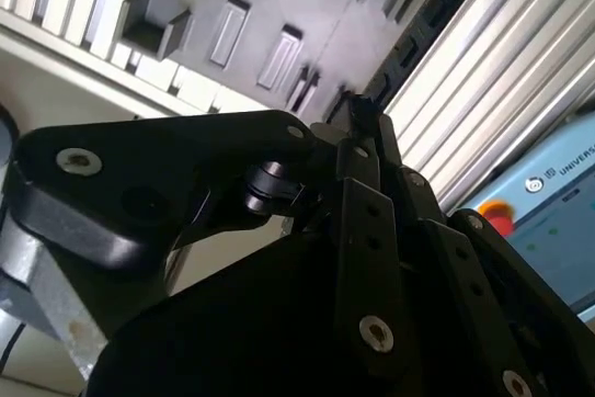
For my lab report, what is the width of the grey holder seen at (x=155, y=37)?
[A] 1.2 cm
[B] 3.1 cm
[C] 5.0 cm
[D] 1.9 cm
C
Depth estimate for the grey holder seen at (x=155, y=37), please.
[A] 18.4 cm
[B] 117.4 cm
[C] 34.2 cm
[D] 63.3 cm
C
